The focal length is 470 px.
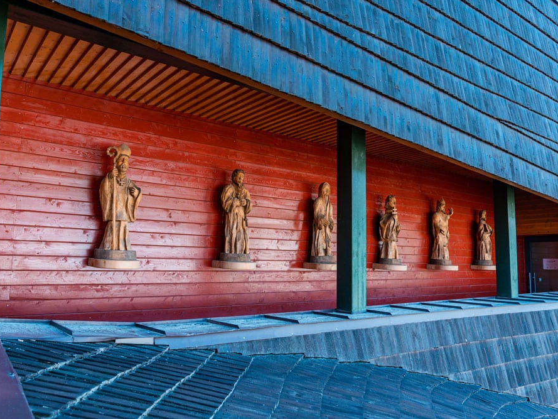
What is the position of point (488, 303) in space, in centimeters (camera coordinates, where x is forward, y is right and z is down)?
(600, 267, 119)

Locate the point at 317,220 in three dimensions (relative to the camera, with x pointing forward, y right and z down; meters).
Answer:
(6.20, 0.50, 0.15)

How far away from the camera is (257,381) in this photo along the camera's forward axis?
249 cm

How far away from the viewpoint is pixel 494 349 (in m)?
5.45

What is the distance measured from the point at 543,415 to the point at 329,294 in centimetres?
383

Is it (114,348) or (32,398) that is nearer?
(32,398)

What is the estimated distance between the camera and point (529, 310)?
6111 millimetres

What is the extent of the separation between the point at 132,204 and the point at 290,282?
2422 mm

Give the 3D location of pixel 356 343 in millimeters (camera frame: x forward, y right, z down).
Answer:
(4232, 693, 1204)

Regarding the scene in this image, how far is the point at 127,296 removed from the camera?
15.8ft

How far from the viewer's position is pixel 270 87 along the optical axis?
12.4 feet

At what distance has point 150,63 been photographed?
13.2 ft

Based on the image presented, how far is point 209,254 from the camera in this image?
542cm

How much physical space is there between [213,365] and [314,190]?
4031 millimetres

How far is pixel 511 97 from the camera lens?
6.76 m

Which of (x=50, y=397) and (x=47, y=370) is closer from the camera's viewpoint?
(x=50, y=397)

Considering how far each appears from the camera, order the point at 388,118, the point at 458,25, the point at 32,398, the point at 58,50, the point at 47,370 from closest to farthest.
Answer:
the point at 32,398
the point at 47,370
the point at 58,50
the point at 388,118
the point at 458,25

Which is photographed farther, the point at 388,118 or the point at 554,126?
the point at 554,126

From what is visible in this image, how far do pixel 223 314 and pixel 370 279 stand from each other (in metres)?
2.65

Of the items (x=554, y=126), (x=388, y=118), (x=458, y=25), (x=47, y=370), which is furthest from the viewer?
(x=554, y=126)

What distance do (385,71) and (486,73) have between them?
234 cm

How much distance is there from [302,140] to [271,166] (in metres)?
0.64

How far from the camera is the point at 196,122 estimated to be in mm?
5378
